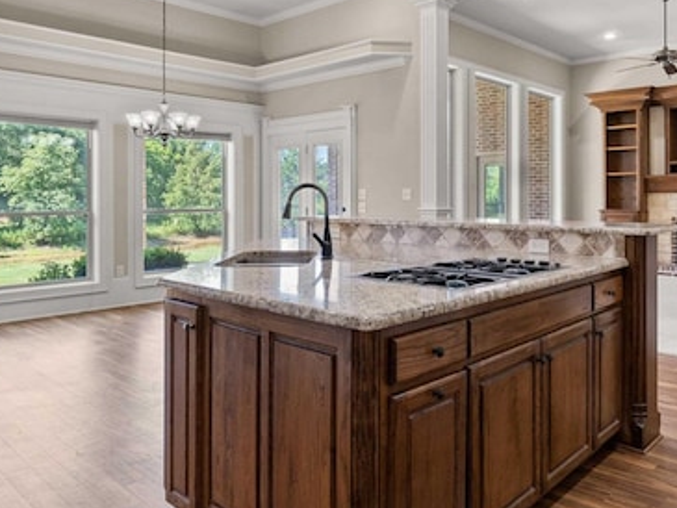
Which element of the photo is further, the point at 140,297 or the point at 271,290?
the point at 140,297

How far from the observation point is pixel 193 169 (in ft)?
24.8

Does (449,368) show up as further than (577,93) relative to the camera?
No

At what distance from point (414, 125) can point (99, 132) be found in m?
3.41

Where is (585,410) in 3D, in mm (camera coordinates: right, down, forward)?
(1102, 691, 2592)

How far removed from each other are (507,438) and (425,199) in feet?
12.2

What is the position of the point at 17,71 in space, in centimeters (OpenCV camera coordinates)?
(-308, -181, 604)

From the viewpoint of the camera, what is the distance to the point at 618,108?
846cm

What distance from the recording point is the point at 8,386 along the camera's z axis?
4.31 meters

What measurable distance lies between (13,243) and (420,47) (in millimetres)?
4518

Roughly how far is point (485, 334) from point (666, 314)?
4700 mm

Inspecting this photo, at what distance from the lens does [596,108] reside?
8.85 m

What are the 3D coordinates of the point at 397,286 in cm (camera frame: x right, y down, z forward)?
(22, 11, 212)

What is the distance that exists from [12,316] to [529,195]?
6.98 m

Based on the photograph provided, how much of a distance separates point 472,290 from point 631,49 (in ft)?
26.7

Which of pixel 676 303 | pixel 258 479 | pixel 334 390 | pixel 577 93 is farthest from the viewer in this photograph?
pixel 577 93

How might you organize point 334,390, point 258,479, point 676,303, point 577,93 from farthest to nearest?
point 577,93 → point 676,303 → point 258,479 → point 334,390

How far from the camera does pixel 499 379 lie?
2.06m

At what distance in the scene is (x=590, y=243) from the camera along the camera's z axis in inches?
114

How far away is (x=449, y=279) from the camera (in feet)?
7.51

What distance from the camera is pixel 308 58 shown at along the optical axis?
6622 millimetres

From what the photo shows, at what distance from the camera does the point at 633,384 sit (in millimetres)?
2884

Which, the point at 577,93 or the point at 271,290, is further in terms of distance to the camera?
the point at 577,93
